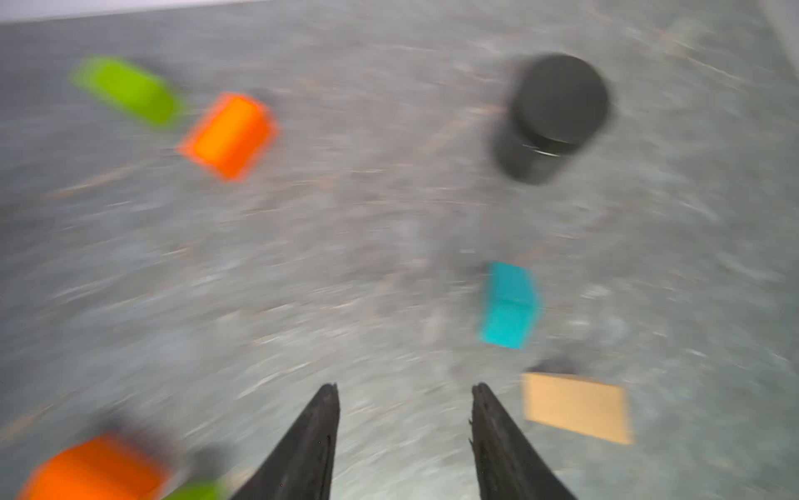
**Distance between the teal block seen at [512, 297] and the green wooden brick seen at [126, 86] please
(Unit: cm)**
35.2

**8.3cm: is the teal block seen at [512, 297] wider than that?**
no

**Guess how far the green wooden brick seen at [126, 86] is from the lens. (Unit: cm)**
23.8

